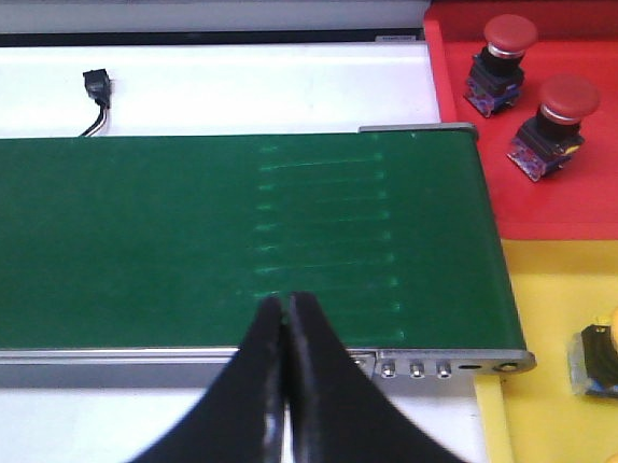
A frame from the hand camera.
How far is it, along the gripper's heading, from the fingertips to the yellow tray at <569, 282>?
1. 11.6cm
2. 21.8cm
2
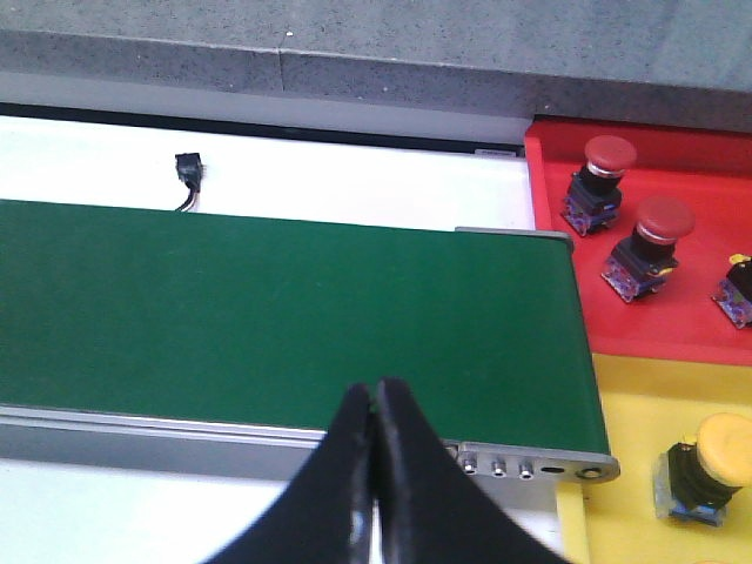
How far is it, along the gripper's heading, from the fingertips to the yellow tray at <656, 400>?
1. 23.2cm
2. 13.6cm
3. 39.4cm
1
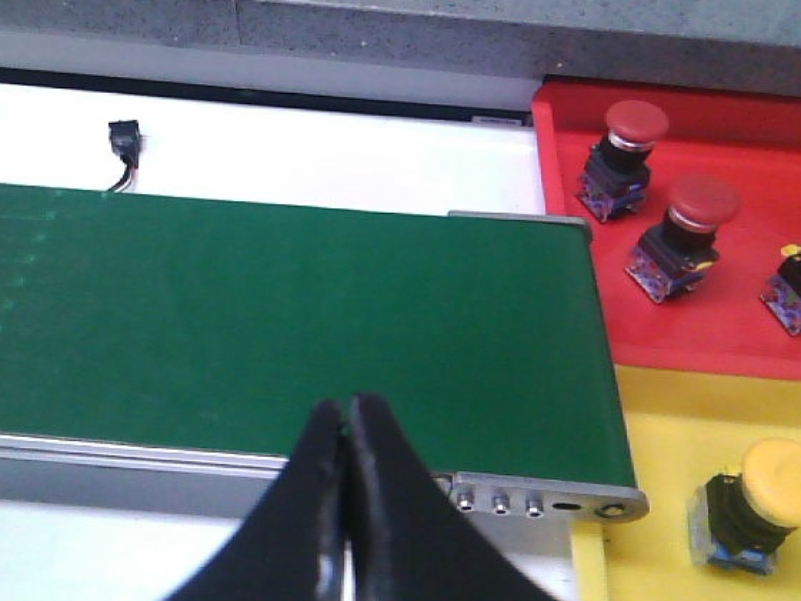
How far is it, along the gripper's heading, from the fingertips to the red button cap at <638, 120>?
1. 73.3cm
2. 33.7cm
2
